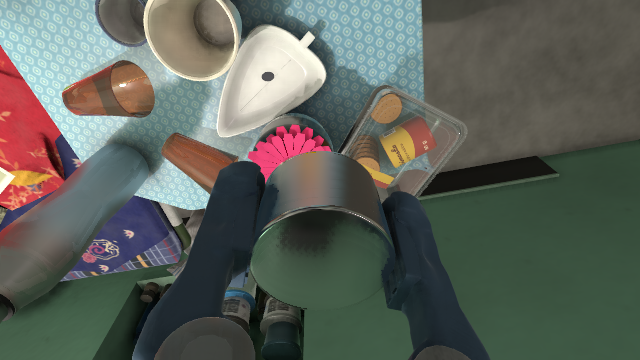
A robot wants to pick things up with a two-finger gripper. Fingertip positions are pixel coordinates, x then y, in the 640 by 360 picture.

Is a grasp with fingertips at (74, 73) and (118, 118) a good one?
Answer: Yes

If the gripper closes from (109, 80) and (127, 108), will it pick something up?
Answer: No

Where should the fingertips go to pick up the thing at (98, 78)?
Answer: [[84, 66], [117, 120]]

